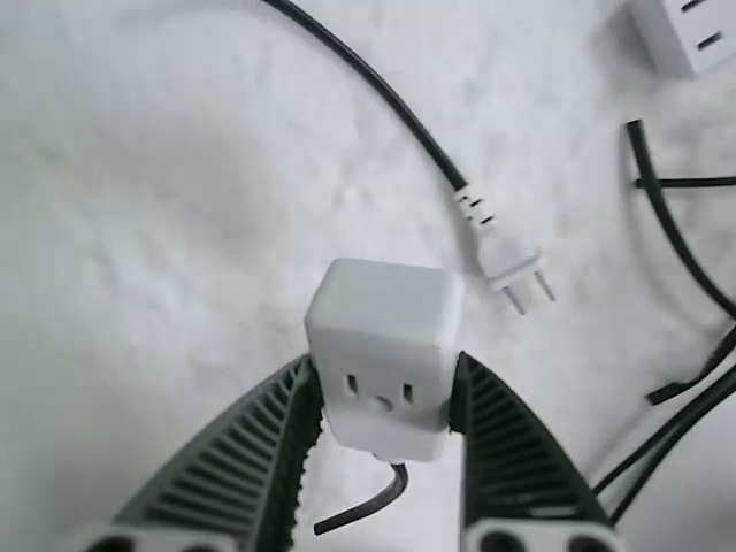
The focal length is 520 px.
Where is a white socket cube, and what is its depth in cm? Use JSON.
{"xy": [385, 312], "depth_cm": 10.3}
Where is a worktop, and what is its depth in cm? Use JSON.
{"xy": [151, 230], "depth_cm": 19.4}
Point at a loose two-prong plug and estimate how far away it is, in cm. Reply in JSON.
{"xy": [512, 270], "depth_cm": 19.6}
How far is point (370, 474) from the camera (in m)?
0.237
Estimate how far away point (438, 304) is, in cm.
10.2
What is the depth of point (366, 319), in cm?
10.3
